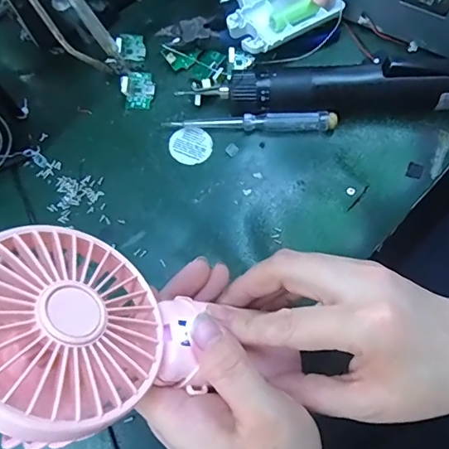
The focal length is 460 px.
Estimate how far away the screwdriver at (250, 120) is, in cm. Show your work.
Edges: (162, 125), (338, 120)
Actual size across the line of sight ≈ 14.3 cm
Size in pixels = √((338 - 162)² + (125 - 120)²) = 176 px
Depth = focal length × actual size / size in pixels = 460 × 14.3 / 176 = 37.4 cm
